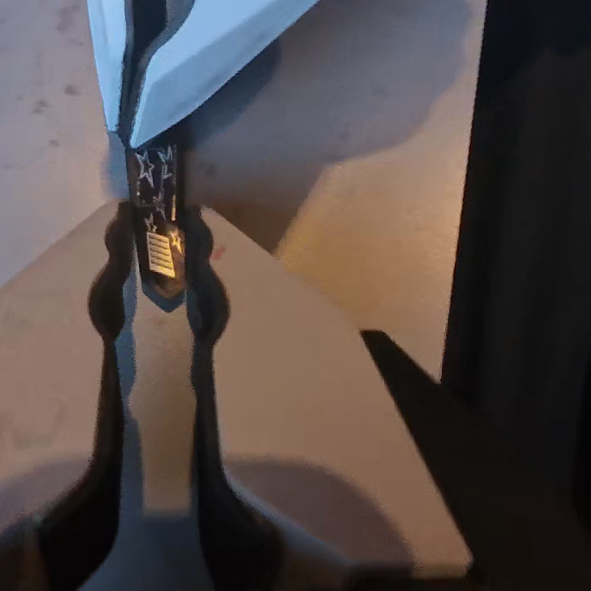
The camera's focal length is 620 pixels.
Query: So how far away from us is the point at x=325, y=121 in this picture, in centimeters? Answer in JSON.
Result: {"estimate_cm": 16.0}
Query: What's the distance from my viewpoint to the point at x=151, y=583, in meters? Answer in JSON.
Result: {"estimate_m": 0.143}
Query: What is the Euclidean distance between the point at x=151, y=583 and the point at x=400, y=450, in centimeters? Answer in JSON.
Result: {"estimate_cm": 9.1}
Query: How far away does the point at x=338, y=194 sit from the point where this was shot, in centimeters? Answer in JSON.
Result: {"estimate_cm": 15.9}
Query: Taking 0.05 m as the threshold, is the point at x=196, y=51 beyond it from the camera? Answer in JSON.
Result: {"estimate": true}
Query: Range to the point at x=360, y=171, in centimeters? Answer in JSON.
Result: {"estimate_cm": 16.0}
